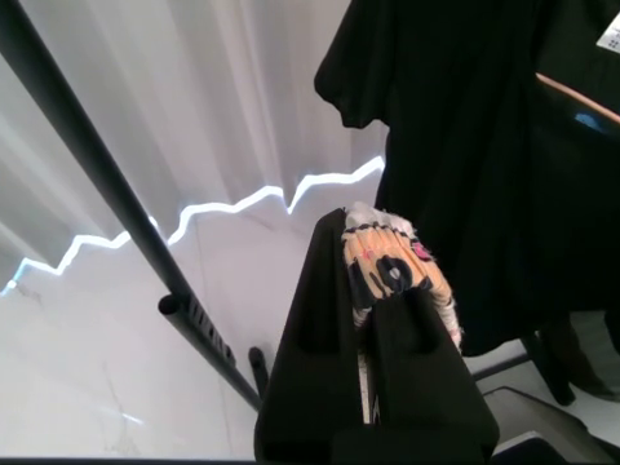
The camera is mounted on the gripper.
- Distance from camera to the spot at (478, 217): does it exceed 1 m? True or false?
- False
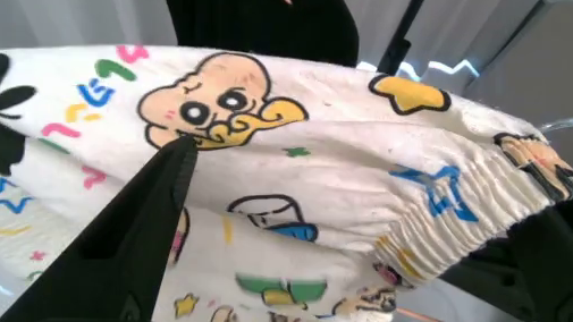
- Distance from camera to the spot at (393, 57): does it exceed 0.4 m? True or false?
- True
